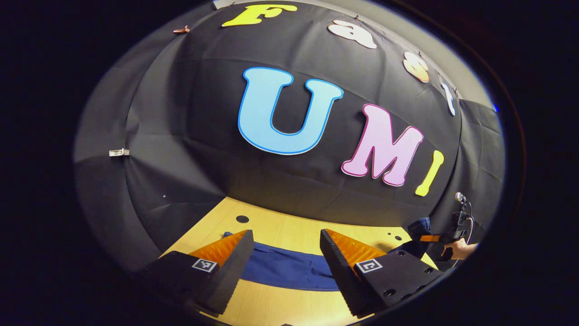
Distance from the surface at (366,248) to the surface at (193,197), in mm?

around 783 millimetres

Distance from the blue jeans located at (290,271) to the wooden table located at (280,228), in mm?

around 241 millimetres

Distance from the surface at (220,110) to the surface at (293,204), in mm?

around 529 millimetres

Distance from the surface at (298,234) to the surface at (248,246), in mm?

around 510 millimetres

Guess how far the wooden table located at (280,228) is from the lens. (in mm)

around 574 millimetres

